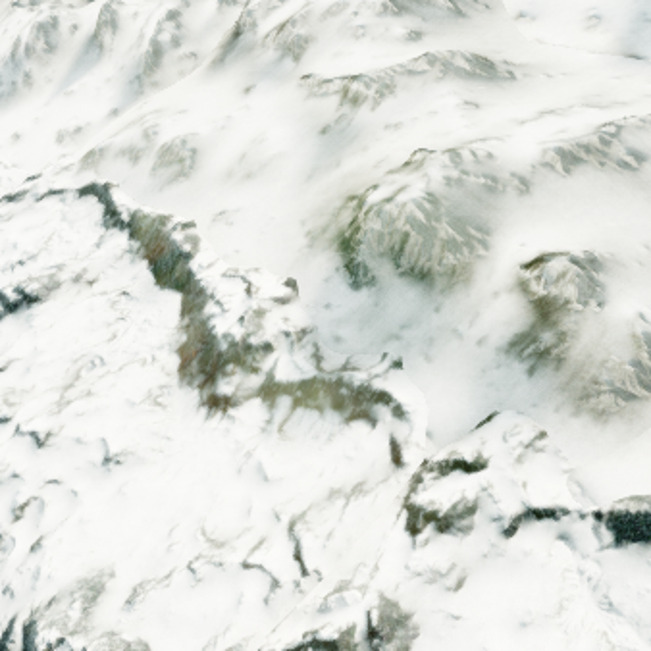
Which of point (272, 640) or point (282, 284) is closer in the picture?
point (272, 640)

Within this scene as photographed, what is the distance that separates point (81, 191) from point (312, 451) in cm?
478

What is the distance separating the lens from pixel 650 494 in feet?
12.4

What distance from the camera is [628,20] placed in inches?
268

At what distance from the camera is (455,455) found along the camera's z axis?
4102mm

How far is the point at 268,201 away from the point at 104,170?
2549 millimetres

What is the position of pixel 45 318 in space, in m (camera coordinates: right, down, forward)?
(-2.76, -0.06, 5.81)

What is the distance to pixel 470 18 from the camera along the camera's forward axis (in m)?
7.42

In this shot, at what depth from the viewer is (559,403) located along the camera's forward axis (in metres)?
4.21

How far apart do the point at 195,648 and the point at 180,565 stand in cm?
51

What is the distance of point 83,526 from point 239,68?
20.0ft

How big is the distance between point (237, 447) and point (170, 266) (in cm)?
222

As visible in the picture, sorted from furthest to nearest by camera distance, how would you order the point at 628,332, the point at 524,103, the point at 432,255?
1. the point at 524,103
2. the point at 432,255
3. the point at 628,332

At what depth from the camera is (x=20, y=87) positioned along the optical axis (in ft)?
31.0

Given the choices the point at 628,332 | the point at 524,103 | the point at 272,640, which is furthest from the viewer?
the point at 524,103

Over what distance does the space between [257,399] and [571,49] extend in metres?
5.09

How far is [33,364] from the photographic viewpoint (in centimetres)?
543

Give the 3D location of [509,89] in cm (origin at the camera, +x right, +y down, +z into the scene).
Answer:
(173, -226, 615)

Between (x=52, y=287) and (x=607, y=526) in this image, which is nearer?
(x=607, y=526)

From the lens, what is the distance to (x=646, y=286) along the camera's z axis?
4440 millimetres

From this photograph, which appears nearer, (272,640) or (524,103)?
(272,640)

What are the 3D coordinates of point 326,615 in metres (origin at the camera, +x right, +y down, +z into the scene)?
(-0.01, 1.69, 3.57)

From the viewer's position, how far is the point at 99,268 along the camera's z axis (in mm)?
6295
